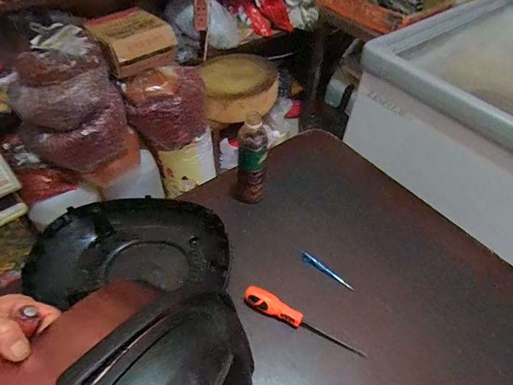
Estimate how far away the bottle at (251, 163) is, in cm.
72.5
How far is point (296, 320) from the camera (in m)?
0.607
